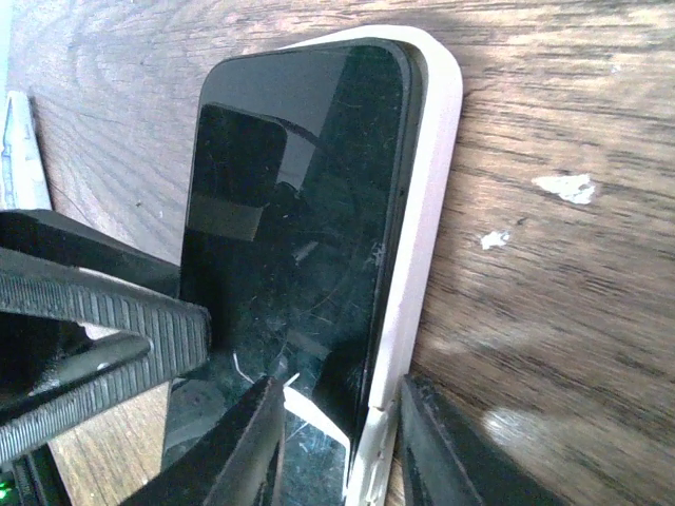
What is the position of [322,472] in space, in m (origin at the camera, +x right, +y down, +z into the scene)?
(-0.003, 0.053, 0.099)

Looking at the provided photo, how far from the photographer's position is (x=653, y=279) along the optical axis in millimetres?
68

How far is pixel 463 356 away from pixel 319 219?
4.5 cm

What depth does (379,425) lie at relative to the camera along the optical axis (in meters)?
0.091

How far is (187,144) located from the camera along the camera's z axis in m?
0.172

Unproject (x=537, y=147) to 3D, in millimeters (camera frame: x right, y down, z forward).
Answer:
(40, -21, 80)

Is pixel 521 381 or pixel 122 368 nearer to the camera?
pixel 521 381

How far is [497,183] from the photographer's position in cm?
8.6

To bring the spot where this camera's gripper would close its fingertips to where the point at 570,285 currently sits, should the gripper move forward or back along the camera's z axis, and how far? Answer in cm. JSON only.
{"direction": "back", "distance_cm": 1.9}

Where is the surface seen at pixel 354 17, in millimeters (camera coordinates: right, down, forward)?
(5, -64, 112)

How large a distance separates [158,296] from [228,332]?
2.2 cm

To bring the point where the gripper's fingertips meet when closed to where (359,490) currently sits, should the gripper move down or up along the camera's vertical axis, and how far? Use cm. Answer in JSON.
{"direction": "down", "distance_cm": 2.0}

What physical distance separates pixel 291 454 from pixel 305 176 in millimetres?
71

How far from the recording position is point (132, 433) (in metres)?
0.206

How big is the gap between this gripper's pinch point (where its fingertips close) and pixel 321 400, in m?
0.006

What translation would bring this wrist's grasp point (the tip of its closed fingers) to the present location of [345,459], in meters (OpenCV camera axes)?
(0.001, 0.013, -0.001)

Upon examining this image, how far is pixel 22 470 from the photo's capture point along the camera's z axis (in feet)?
1.087

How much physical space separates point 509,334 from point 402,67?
0.059 meters

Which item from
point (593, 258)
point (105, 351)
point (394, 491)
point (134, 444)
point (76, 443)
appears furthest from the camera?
point (76, 443)

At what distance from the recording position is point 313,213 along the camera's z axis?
99 millimetres

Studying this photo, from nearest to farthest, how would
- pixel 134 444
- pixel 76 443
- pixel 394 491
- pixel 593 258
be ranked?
1. pixel 593 258
2. pixel 394 491
3. pixel 134 444
4. pixel 76 443

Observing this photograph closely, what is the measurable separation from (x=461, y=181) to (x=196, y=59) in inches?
5.16

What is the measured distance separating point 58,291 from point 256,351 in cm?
5.1

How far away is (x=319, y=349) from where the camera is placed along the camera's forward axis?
9.9 cm

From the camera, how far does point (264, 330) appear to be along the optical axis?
0.111 meters

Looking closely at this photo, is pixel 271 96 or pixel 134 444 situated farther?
pixel 134 444

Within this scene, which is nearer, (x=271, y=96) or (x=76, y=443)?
(x=271, y=96)
